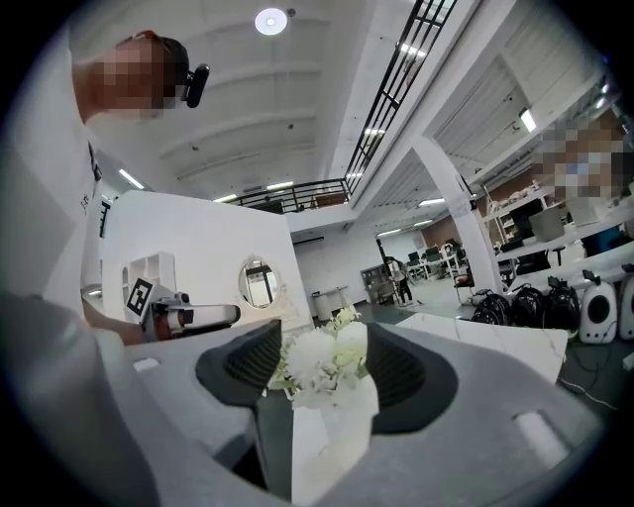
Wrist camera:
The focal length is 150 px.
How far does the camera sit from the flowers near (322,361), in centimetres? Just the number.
12.8
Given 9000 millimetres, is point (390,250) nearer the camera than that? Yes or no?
yes
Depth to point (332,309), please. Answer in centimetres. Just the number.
435.7
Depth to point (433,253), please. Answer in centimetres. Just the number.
494.4
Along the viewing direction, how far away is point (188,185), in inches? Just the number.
195.8
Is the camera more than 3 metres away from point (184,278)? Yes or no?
no
